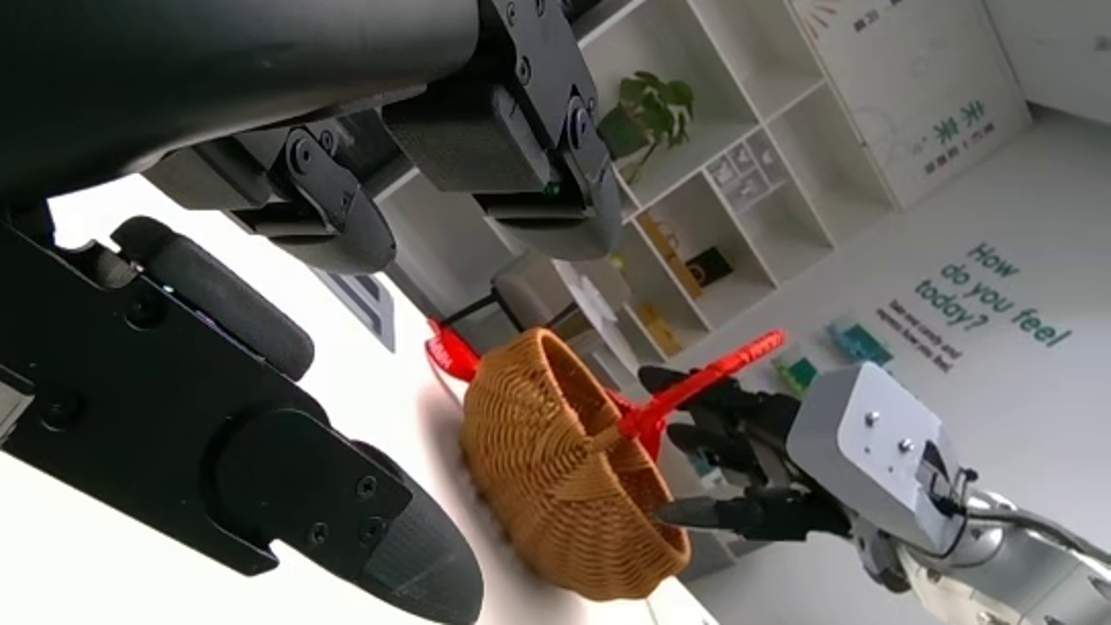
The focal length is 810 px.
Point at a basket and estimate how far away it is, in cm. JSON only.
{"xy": [572, 489], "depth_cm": 47.3}
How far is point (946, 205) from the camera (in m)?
3.684
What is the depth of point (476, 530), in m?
0.496
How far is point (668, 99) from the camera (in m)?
3.812
